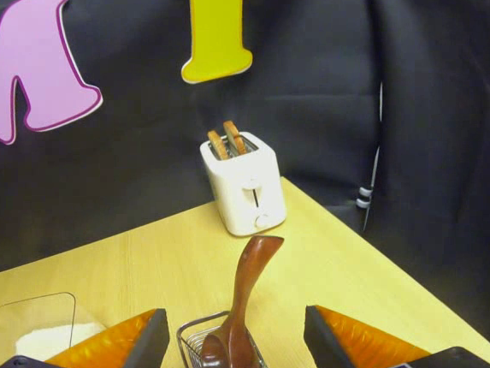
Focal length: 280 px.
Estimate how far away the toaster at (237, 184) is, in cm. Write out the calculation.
Real span ≈ 12.0 cm
Endpoints: (213, 192), (277, 173)
Apparent span = √((277 − 213)² + (192 − 173)²) = 67 px
Depth = focal length × real span / apparent span = 280 × 12.0 / 67 = 50.1 cm
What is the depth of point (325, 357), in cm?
9.8
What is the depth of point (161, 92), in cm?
47.2
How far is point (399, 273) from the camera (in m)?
0.349
